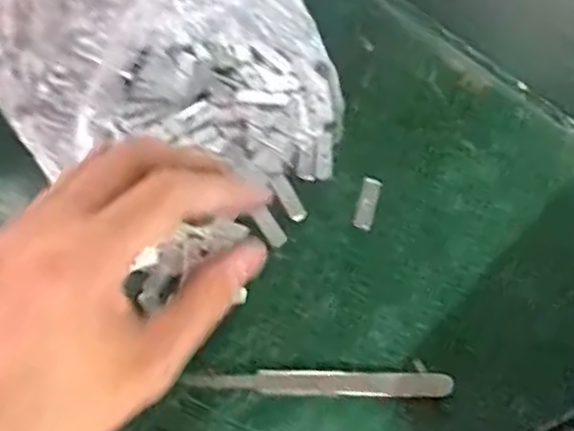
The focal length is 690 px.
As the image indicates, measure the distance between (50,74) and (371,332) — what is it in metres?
0.207

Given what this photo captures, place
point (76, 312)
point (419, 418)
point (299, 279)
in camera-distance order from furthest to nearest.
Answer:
1. point (299, 279)
2. point (419, 418)
3. point (76, 312)

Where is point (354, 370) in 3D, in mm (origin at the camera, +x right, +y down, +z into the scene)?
(31, 70, 311)

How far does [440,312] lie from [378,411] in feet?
0.172

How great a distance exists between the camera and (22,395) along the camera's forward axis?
0.239 meters

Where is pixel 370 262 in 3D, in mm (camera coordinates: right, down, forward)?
(41, 22, 326)

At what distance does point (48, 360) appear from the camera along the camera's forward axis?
23.8 centimetres

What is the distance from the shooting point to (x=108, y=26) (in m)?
0.364

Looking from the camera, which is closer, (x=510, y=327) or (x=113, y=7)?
(x=510, y=327)

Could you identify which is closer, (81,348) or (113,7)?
(81,348)

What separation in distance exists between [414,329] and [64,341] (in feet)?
0.495

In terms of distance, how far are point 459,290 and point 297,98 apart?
0.128 m

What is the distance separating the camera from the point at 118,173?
10.20 inches

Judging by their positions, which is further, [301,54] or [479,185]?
[301,54]

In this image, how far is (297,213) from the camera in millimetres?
341

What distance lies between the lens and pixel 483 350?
0.303m

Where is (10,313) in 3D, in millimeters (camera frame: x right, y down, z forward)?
(-87, 31, 233)

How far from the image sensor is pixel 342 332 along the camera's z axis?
1.046 ft

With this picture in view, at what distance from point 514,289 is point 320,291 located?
9.1 centimetres

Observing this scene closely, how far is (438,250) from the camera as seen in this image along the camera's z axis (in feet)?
1.052

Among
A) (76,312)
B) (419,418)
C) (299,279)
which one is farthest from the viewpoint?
(299,279)

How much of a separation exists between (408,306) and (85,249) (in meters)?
0.150

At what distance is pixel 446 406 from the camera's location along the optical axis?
0.298 metres
